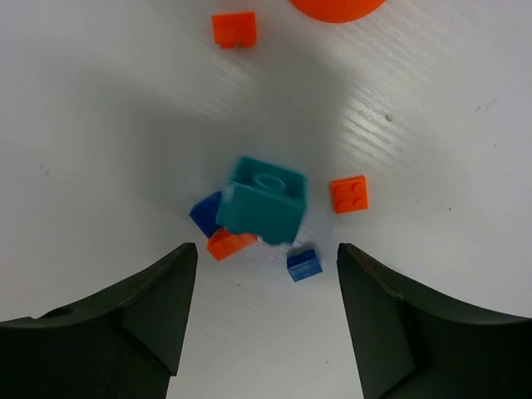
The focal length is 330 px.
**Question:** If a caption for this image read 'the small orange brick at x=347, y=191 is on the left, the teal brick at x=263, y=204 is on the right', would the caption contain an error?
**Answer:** Yes.

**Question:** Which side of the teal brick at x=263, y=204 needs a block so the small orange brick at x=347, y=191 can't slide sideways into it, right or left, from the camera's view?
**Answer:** Right.

